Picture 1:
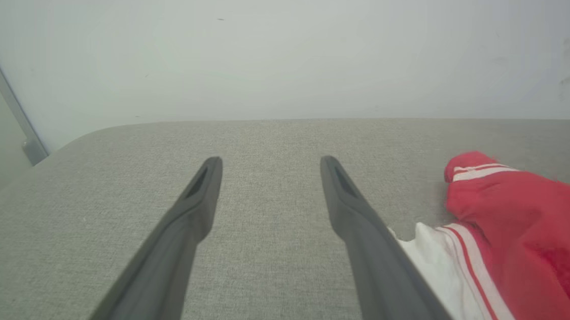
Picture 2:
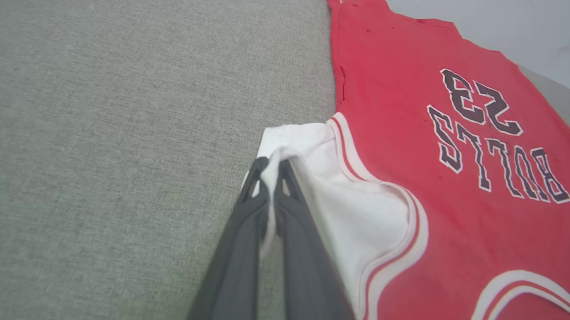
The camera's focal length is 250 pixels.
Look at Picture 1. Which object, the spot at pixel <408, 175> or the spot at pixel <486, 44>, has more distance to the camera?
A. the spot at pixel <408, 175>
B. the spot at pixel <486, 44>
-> B
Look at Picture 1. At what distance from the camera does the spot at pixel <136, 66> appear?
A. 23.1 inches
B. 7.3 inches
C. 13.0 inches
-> A
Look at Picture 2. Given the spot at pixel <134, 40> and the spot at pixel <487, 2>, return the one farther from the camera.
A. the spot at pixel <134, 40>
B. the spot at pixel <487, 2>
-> B
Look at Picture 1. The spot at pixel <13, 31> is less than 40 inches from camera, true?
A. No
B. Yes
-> B
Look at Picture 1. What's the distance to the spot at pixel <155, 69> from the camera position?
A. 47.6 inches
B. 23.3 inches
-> B
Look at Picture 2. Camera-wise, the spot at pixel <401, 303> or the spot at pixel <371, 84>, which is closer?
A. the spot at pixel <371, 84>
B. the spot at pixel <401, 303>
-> B
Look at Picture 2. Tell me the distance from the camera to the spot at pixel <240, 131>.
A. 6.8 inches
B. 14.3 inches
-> A
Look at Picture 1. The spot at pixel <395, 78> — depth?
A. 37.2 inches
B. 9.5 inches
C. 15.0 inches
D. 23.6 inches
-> D
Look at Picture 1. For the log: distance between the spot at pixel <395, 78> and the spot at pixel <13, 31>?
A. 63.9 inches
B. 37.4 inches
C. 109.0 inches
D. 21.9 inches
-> B
